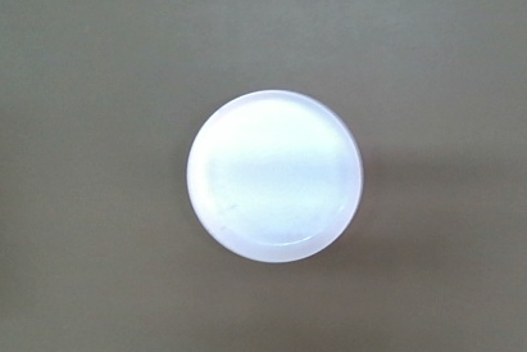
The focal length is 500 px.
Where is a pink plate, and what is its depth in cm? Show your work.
Location: (275, 175)
Edges: (186, 176), (362, 176)
Apparent span = 362 - 186 = 176 px
Actual span ~ 18.7 cm
Depth = focal length * actual span / apparent span = 500 * 18.7 / 176 = 53.1 cm
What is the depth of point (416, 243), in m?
0.551
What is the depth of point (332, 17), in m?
0.501
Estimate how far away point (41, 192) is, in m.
0.561
